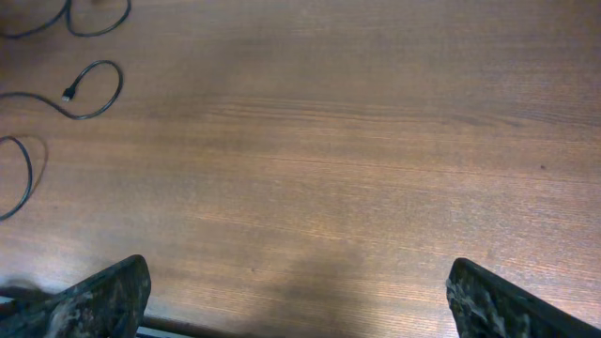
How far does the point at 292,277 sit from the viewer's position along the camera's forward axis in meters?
0.405

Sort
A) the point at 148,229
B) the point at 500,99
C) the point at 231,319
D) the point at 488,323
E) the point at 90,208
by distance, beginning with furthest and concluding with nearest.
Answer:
1. the point at 90,208
2. the point at 148,229
3. the point at 500,99
4. the point at 231,319
5. the point at 488,323

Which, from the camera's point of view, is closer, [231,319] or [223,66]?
[231,319]

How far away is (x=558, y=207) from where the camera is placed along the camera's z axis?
1.221ft

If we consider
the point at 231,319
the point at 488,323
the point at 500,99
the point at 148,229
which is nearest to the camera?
the point at 488,323

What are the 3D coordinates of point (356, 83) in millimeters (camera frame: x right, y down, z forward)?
(94, -135, 487)

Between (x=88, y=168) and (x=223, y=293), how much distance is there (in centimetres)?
33.9

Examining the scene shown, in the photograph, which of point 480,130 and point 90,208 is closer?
point 480,130

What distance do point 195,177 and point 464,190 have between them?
392 millimetres

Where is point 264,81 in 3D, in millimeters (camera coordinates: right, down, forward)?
(-58, -149, 524)

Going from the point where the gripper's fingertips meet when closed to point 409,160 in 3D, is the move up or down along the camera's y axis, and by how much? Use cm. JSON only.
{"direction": "up", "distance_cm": 4.5}

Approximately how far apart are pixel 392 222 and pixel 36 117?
2.302ft

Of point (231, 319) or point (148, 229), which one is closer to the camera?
point (231, 319)

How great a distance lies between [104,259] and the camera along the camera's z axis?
1.536 ft

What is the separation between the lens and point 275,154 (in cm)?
47.2

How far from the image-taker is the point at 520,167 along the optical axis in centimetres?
39.6

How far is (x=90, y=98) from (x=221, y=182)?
0.350 m

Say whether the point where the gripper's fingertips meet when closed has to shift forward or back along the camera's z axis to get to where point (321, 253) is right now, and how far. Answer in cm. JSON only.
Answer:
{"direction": "forward", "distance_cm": 31.3}

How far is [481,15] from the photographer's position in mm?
486

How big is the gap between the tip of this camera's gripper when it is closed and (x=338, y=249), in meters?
0.325

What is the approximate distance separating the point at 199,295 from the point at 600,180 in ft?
1.762

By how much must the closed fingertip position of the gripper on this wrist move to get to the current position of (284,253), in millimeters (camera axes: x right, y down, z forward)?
(-19, 84, 323)

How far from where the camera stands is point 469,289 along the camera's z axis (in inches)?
3.30

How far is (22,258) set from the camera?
0.498 m

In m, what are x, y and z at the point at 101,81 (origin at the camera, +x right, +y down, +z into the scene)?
(-0.391, -0.172, 0.602)

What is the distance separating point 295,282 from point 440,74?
37.3cm

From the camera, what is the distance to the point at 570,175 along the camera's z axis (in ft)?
1.252
